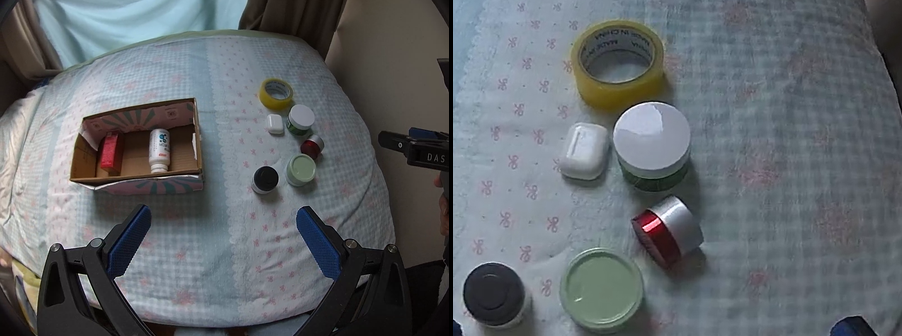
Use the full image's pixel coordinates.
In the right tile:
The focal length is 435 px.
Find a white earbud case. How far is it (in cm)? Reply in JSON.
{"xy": [585, 150], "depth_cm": 41.4}
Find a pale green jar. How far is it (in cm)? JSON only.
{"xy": [602, 291], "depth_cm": 34.8}
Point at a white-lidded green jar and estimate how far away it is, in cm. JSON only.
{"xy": [652, 146], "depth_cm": 37.6}
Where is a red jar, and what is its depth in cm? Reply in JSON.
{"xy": [669, 232], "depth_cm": 35.7}
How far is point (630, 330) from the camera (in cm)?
36.9
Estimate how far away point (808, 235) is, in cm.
39.5
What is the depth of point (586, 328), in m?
0.346
